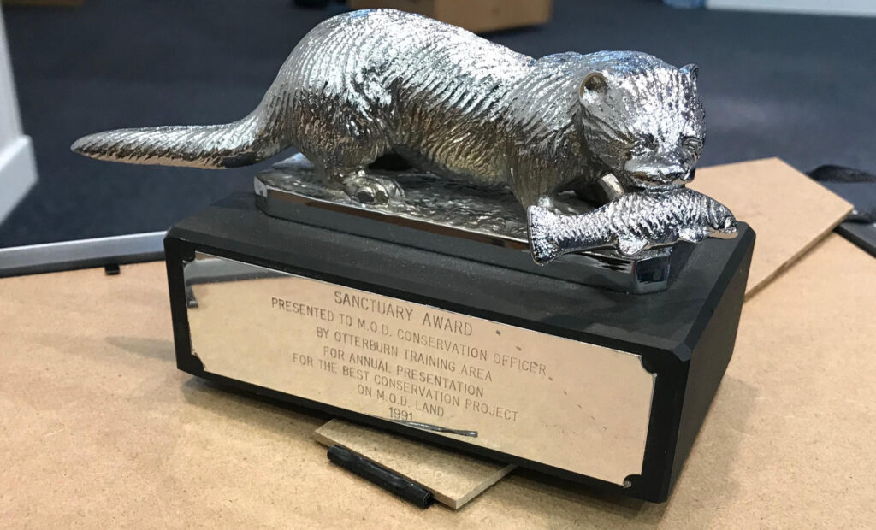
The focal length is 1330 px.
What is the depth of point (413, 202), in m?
0.577
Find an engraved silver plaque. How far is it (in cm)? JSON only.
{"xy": [423, 365], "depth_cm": 54.2}
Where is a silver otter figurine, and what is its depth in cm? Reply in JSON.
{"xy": [462, 126], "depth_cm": 55.5}
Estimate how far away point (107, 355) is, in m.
0.633
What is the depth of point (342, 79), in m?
0.558
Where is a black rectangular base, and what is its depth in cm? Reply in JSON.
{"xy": [480, 303], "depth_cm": 52.5}
